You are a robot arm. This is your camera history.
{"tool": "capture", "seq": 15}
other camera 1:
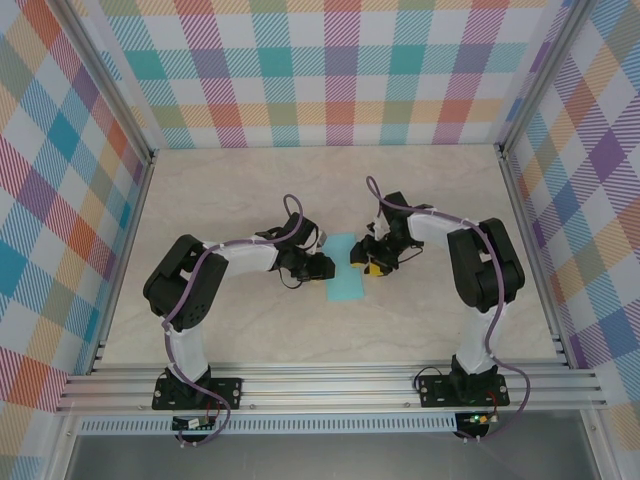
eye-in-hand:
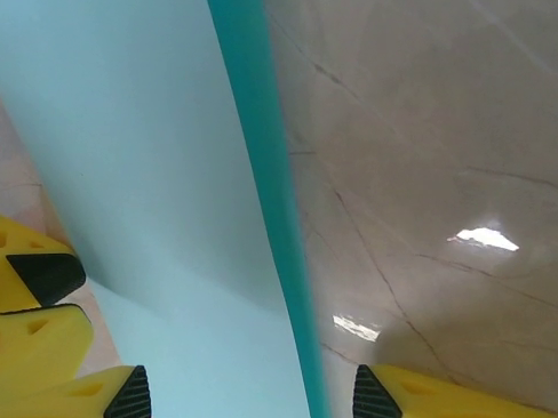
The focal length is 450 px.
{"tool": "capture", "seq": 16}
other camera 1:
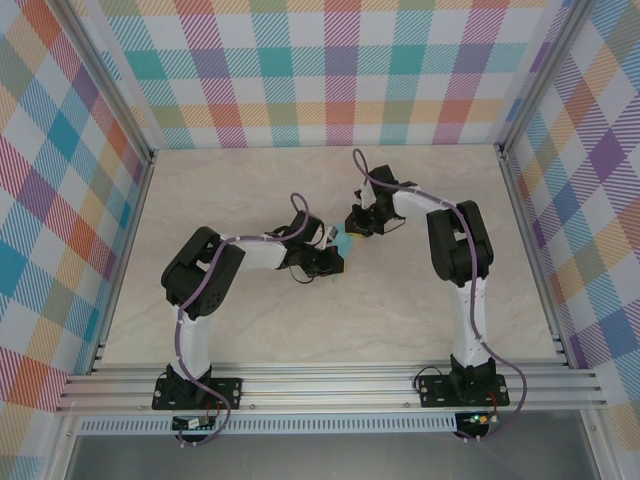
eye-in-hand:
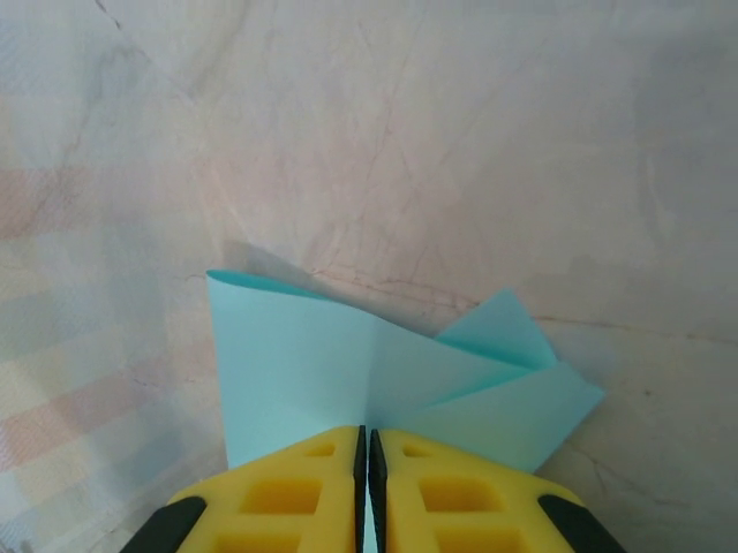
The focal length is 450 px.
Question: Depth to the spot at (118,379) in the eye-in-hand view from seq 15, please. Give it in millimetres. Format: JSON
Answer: {"value_mm": 78}

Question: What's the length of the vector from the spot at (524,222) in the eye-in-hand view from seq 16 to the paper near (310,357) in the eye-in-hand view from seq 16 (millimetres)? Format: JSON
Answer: {"value_mm": 52}

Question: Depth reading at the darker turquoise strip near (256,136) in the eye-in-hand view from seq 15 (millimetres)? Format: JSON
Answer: {"value_mm": 80}

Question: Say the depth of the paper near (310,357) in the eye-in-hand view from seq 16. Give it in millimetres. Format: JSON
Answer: {"value_mm": 96}

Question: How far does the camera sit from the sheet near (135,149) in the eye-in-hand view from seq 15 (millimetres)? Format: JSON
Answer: {"value_mm": 102}

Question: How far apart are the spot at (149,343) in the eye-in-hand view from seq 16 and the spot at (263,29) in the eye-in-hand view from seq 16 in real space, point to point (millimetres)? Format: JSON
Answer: {"value_mm": 104}

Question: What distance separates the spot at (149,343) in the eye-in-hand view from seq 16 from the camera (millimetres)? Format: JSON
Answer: {"value_mm": 145}

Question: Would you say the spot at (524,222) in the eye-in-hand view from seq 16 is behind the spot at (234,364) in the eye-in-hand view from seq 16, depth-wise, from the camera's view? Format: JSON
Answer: {"value": false}

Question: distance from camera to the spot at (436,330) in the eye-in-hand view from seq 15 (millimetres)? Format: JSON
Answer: {"value_mm": 81}

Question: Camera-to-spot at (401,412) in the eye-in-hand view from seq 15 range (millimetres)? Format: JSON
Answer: {"value_mm": 69}

